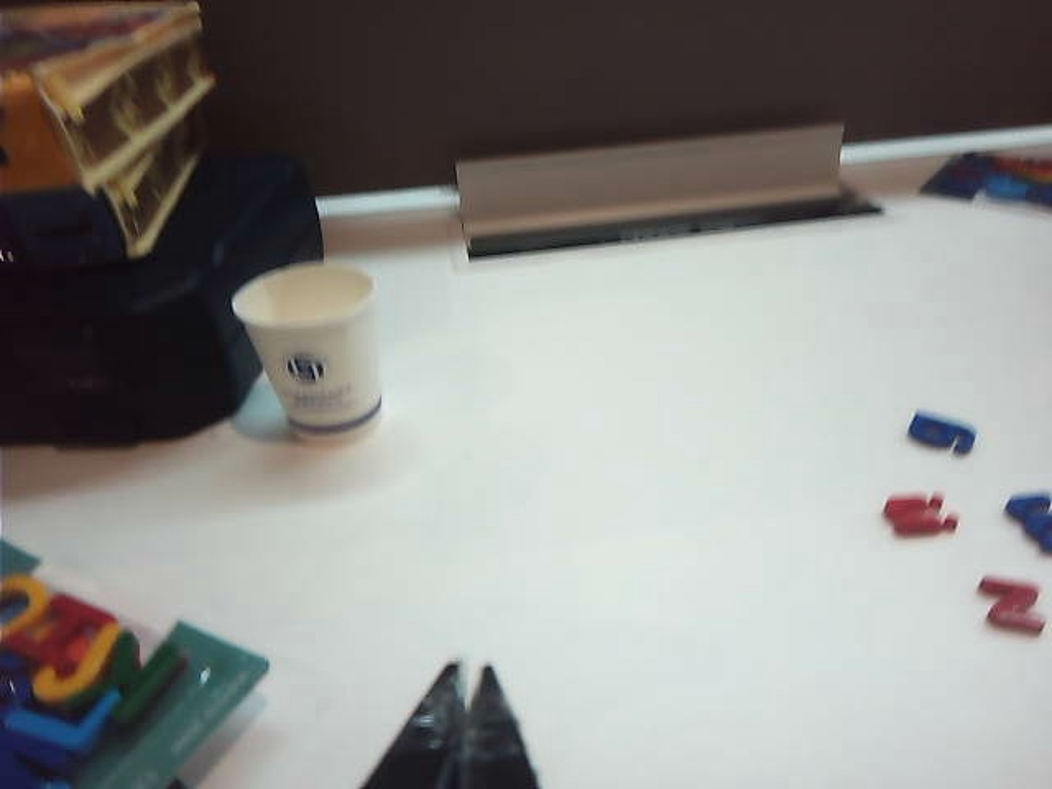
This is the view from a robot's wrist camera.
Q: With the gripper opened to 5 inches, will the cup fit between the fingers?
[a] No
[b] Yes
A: b
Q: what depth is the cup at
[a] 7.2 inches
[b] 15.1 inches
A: b
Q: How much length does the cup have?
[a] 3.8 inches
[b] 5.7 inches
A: a
